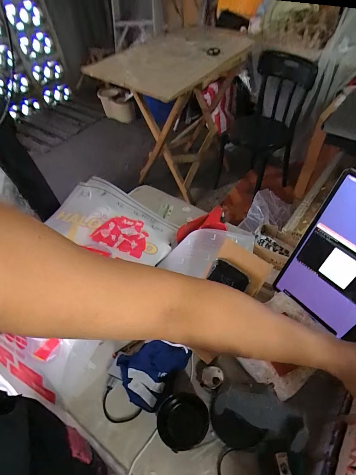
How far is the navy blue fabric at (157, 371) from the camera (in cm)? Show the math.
Opposite edges: (184, 346), (141, 409)
True size ~ 14.7 cm
Apparent size = sqrt((184 - 141)**2 + (409 - 346)**2) = 76 px
Focal length ~ 260 px
Distance from the camera = focal length * true size / apparent size = 260 * 14.7 / 76 = 50.3 cm
